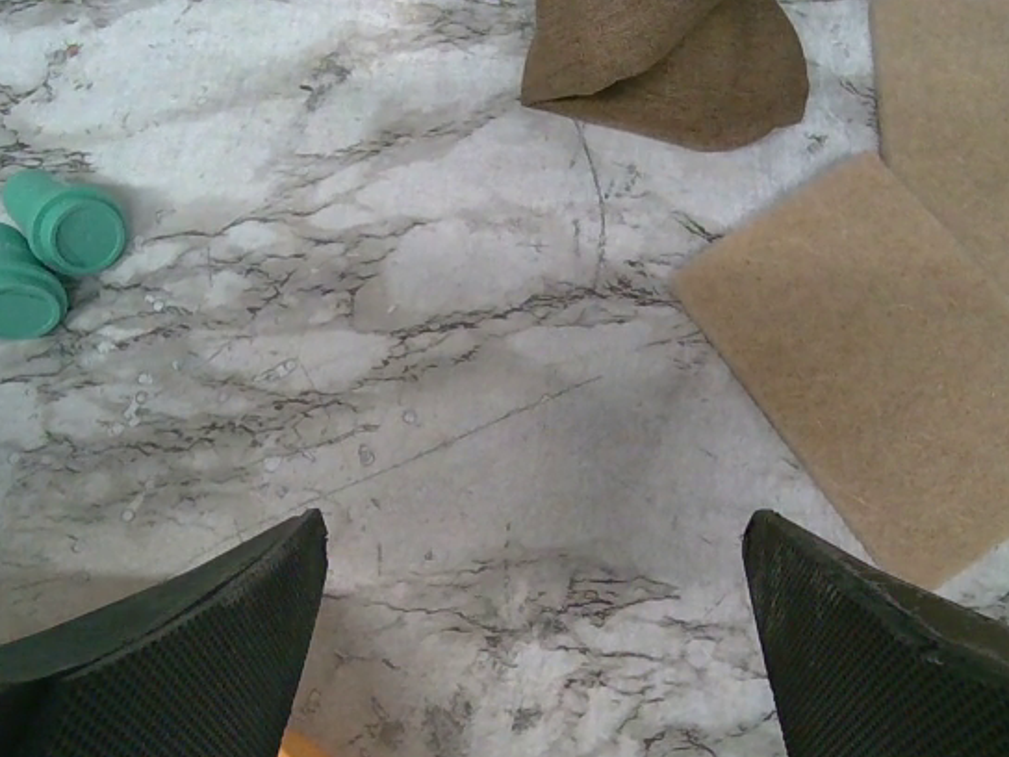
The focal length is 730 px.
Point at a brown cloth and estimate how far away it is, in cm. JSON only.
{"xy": [700, 73], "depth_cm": 28.5}
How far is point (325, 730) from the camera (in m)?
0.249
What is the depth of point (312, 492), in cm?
27.3
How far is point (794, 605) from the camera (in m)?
0.119
